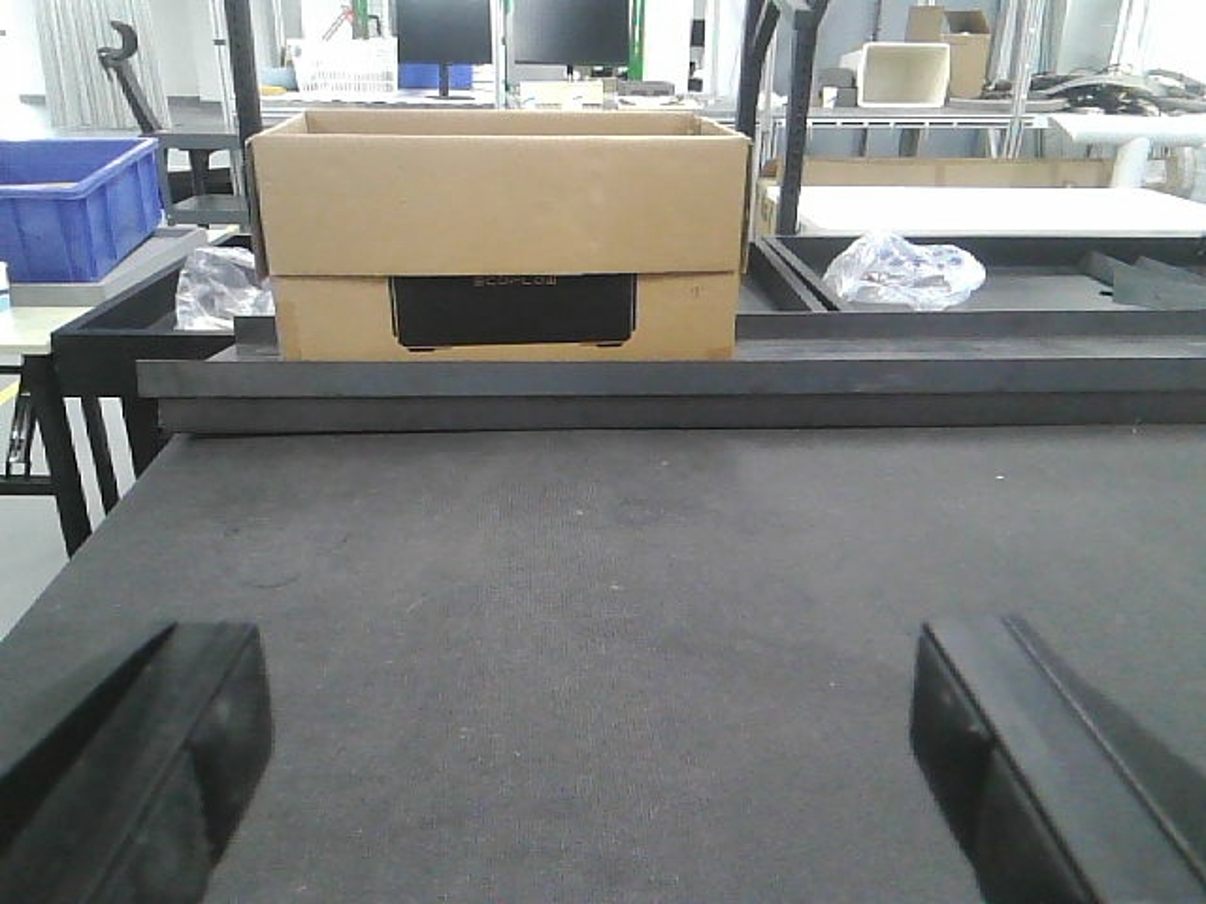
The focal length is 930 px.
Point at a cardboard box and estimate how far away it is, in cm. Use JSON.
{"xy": [379, 198], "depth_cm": 84.7}
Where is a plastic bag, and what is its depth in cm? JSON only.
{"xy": [880, 268], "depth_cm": 166.2}
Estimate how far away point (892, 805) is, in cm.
50.8
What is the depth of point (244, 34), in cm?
165.6
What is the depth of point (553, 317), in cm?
91.7
